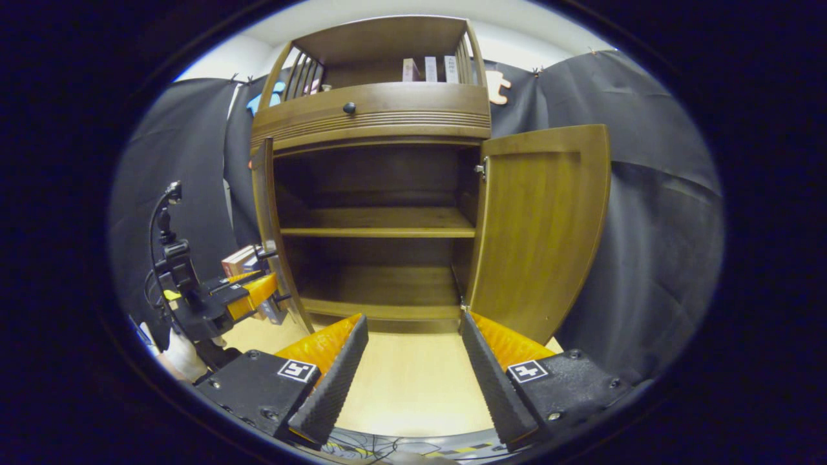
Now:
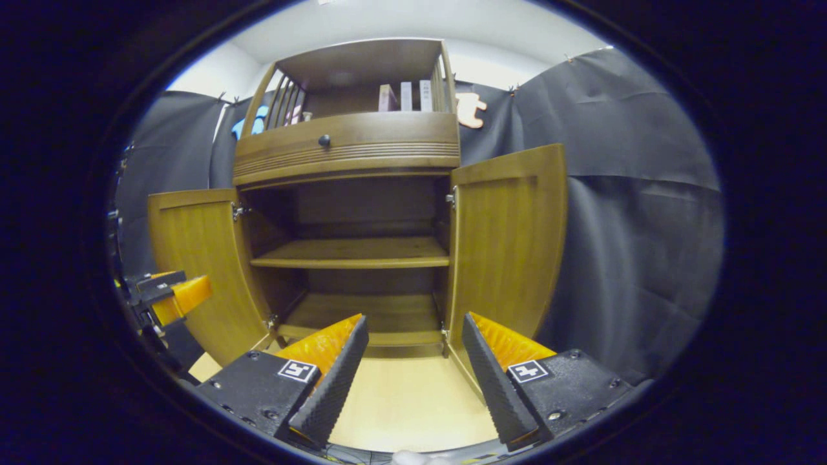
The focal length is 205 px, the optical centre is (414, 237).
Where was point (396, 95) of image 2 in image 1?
[420, 69]
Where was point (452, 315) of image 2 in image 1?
[474, 290]
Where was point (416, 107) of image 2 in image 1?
[441, 79]
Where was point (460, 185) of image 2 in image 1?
[492, 156]
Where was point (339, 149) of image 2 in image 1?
[365, 116]
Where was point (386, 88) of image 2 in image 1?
[410, 61]
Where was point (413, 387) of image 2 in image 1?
[427, 363]
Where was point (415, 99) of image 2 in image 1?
[440, 72]
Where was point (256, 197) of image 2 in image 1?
[276, 166]
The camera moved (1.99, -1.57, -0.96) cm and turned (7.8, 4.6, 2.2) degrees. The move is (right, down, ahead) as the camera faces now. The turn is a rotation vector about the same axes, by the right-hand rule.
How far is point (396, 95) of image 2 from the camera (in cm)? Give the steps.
Match in image 1: (420, 69)
Lens distortion: too large to triangulate
Estimated depth ≈ 60.5 cm
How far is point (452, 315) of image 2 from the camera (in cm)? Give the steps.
Match in image 1: (474, 290)
Lens distortion: too large to triangulate
Estimated depth ≈ 45.9 cm
